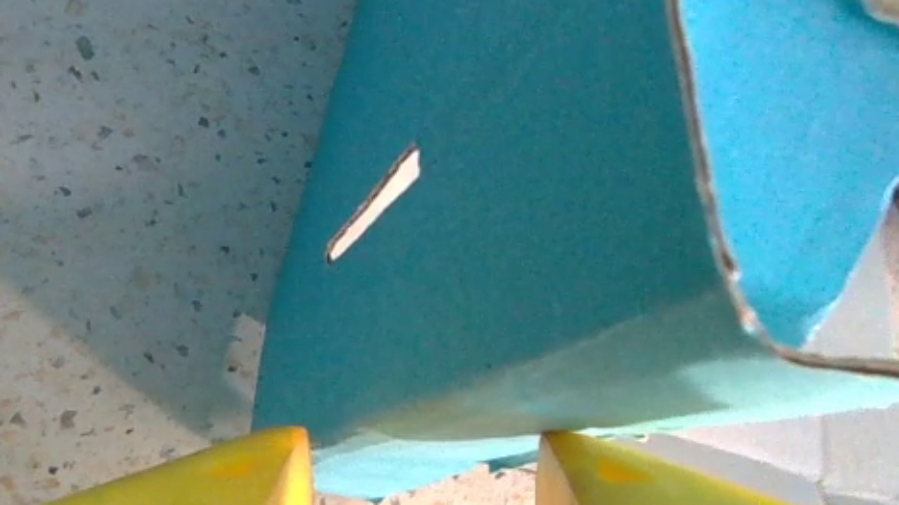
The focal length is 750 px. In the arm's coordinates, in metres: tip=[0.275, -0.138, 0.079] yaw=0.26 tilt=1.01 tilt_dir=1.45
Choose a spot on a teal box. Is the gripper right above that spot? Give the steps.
Teal box: at (638, 97)
Going straight down, the gripper lands at: (423, 473)
Offset right in the image ≈ -0.011 m (as if seen from straight overhead; perspective puts the point's pixel right of the landing spot)
Offset up in the image ≈ 0.024 m
Image right, in the arm's axes = (cos(yaw), sin(yaw)) = (cos(0.26), sin(0.26)) = (0.966, 0.257)
Image up, in the arm's axes = (-sin(yaw), cos(yaw)) = (-0.257, 0.966)
Move = offset right × image right + offset up × image up = -0.011 × (0.966, 0.257) + 0.024 × (-0.257, 0.966) = (-0.017, 0.020) m
Goal = tip + move = (0.275, -0.138) + (-0.017, 0.020) = (0.258, -0.118) m
Distance to move = √((-0.017)² + 0.020²) = 0.026 m
Lined up (within 0.02 m)? 0.026 ≥ 0.02, so no
